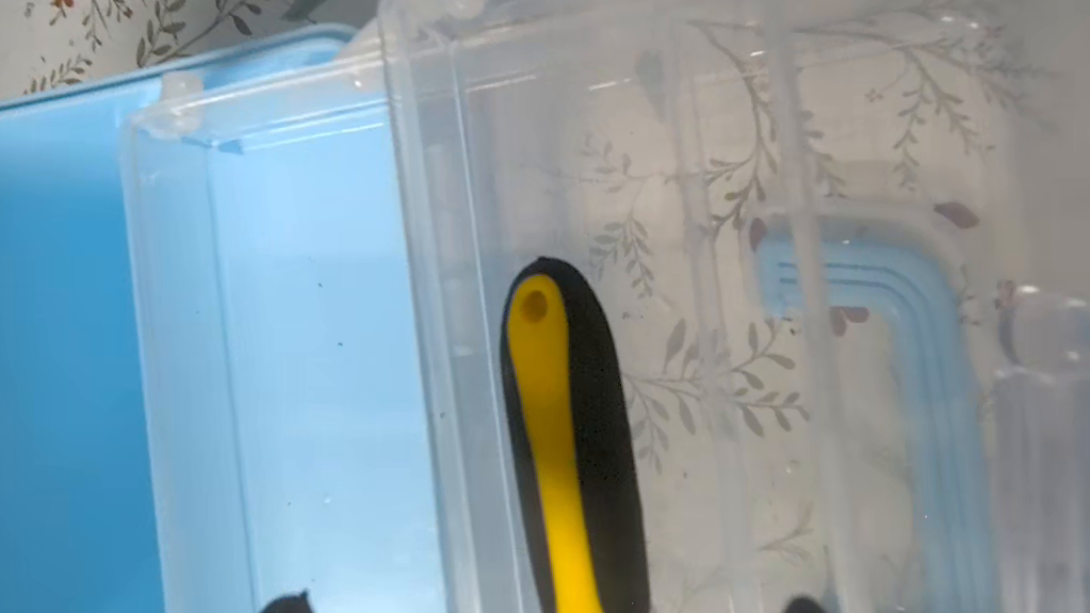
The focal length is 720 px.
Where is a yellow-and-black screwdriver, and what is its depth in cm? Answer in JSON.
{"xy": [563, 382], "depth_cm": 11.4}
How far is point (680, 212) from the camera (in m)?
0.232
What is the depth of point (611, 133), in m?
0.238
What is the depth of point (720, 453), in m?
0.229
